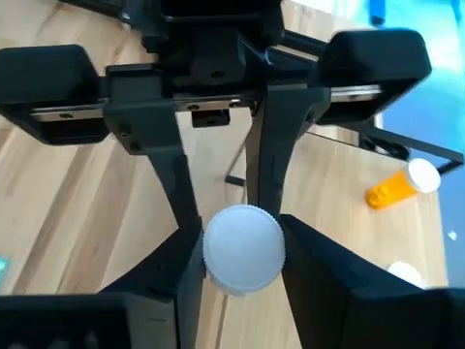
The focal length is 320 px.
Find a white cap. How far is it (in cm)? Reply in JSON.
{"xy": [242, 237], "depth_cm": 9.7}
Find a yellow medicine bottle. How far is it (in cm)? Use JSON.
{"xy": [415, 179], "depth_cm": 24.6}
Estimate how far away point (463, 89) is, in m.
1.982
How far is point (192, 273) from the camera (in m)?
0.076
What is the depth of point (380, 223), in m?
0.292
